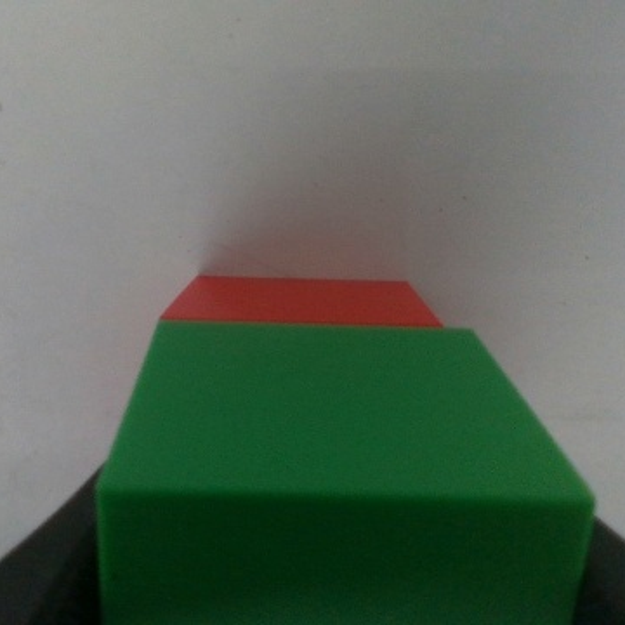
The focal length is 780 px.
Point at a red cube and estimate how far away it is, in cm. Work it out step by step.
Pixel: (302, 302)
Endpoints: (178, 297), (426, 304)
Span in the image = sqrt((426 - 178)^2 + (304 - 297)^2) = 248 px
Actual span: about 5.1 cm
Distance = focal length * actual span / span in the image = 780 * 5.1 / 248 = 16.0 cm
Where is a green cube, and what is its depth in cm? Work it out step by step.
Pixel: (341, 455)
Endpoints: (103, 473), (577, 473)
Span in the image = 577 - 103 = 474 px
Actual span: about 5.7 cm
Distance = focal length * actual span / span in the image = 780 * 5.7 / 474 = 9.4 cm
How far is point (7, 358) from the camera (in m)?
0.179
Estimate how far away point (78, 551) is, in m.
0.088
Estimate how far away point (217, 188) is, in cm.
16.8
